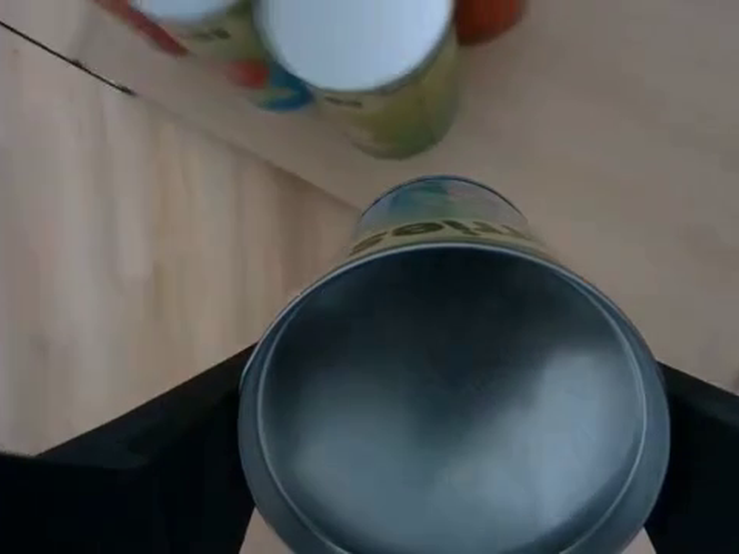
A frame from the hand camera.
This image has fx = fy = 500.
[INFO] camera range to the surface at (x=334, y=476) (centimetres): 8
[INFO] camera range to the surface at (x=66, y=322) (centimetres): 34
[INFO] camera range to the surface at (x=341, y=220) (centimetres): 31
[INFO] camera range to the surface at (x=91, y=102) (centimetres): 34
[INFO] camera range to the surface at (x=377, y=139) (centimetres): 23
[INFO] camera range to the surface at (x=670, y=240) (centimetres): 24
